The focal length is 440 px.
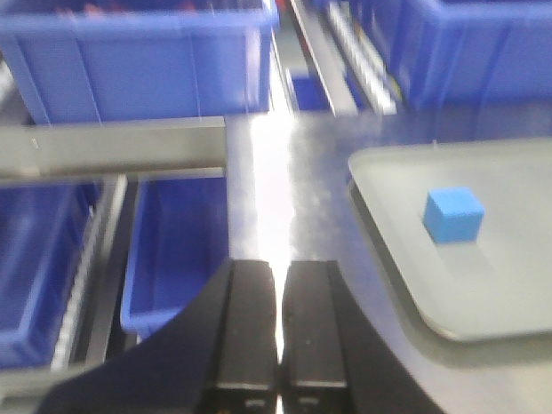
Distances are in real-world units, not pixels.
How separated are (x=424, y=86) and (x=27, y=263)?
100.1cm

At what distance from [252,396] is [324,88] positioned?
64.5 centimetres

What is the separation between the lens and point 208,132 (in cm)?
61.9

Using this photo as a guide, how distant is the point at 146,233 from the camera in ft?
3.23

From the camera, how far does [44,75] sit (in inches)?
21.46

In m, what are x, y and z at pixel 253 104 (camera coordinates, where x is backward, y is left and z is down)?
(-0.616, 0.031, -0.146)

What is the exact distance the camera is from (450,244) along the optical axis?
0.39 metres

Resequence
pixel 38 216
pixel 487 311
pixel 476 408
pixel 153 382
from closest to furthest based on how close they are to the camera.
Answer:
pixel 153 382 < pixel 476 408 < pixel 487 311 < pixel 38 216

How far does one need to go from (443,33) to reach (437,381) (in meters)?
0.45

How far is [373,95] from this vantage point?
2.386 ft

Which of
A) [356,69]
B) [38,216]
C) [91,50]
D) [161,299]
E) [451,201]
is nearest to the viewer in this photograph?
[451,201]

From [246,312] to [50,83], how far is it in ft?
1.86

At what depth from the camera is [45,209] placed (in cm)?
121.8

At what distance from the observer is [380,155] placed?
19.11 inches

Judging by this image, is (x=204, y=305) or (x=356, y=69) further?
(x=356, y=69)

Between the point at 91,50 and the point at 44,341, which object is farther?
the point at 44,341

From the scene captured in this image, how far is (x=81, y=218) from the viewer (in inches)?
45.60

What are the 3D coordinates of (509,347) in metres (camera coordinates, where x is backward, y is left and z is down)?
(-0.317, -0.163, 0.098)

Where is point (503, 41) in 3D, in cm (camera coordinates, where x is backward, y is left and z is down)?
(-58.2, -30.0, -21.9)

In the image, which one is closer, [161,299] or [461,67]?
[461,67]

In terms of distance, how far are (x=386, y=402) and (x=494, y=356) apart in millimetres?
284

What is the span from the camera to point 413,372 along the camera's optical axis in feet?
0.99

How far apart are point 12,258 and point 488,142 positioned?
1.10m
